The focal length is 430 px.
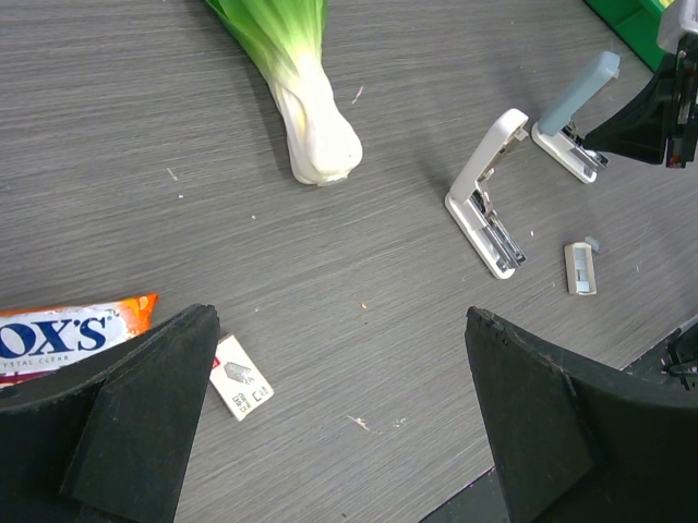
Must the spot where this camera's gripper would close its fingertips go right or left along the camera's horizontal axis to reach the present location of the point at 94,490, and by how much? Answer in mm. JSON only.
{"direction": "left", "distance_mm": 43}

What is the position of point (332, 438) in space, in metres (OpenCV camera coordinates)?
(-0.014, 0.140, 0.341)

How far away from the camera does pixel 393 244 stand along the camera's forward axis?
0.39 metres

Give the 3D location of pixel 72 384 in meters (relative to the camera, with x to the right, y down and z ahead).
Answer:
(-0.052, 0.023, 0.079)

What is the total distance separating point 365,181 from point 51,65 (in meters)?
0.25

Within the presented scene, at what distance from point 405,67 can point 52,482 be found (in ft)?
1.46

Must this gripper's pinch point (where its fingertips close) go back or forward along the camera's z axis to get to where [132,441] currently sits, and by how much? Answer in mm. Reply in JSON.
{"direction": "back", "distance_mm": 59}

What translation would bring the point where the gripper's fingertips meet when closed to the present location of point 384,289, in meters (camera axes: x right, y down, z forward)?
(0.034, 0.005, 0.233)

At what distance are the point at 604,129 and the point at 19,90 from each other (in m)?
0.53

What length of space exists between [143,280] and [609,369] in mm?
291

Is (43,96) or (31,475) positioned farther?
(43,96)

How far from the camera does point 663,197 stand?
59.4 cm

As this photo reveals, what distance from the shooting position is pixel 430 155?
428 mm

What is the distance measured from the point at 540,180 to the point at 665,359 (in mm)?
288

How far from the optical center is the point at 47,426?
6.4 centimetres

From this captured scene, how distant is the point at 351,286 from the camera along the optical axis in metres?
0.37

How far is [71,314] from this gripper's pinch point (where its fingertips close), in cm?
19.6

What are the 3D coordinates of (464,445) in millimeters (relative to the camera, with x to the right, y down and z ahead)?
(105, 167, 392)

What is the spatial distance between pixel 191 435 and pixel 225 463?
0.680ft

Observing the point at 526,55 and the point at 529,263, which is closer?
the point at 529,263

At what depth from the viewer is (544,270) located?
47.0 centimetres

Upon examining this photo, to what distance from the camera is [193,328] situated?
0.412 feet

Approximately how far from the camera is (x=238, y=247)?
0.33 metres

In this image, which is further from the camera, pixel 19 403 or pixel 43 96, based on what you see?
pixel 43 96

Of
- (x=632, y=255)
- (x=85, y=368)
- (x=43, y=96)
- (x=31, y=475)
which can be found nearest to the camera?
(x=31, y=475)

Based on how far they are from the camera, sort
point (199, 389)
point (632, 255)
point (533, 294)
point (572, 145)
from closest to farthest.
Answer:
point (199, 389)
point (533, 294)
point (572, 145)
point (632, 255)

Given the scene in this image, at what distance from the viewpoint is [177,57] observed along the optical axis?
0.34m
